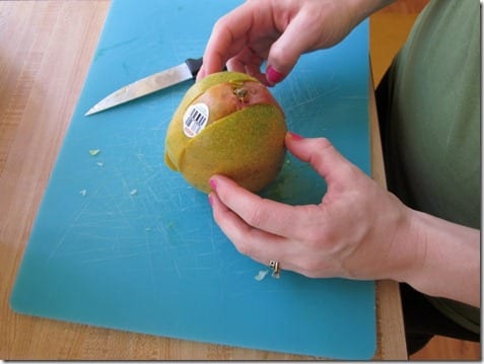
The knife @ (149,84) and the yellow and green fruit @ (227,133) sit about 0.155 metres from each other.
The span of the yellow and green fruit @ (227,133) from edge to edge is 0.087 metres.
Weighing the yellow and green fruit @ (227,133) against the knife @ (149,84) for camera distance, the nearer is the yellow and green fruit.
